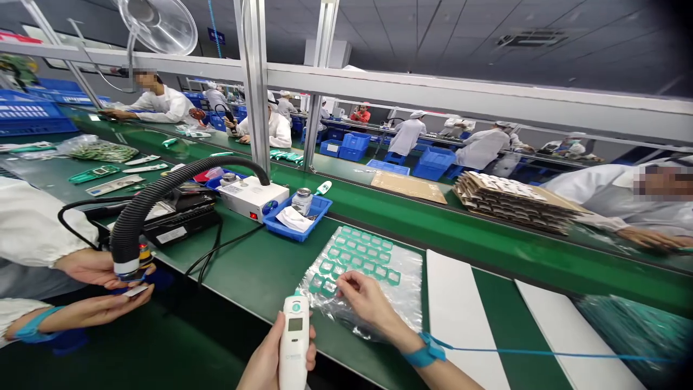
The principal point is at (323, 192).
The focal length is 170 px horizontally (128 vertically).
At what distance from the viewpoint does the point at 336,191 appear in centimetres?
74.3

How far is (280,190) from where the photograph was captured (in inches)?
20.59

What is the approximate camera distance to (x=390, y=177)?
98.3 centimetres

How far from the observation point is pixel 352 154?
332.5cm

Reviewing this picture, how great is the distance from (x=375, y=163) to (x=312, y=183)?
45.55 inches

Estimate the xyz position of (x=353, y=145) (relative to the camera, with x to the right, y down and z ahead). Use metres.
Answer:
(0.550, -1.150, 3.130)

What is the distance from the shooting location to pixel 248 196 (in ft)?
1.561

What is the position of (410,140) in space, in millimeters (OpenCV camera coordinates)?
(1616, -1277, 3126)

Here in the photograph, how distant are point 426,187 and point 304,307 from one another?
94.9cm

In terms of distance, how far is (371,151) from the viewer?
162.54 inches

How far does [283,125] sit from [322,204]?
1.057 metres

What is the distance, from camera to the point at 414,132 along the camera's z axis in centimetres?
307.0

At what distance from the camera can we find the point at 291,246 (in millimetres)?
452

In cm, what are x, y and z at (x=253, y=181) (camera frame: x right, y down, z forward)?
(-22.6, -4.9, 54.5)

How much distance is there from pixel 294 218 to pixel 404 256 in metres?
0.333

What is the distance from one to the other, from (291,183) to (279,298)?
0.875m

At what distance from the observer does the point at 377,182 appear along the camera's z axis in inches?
34.60
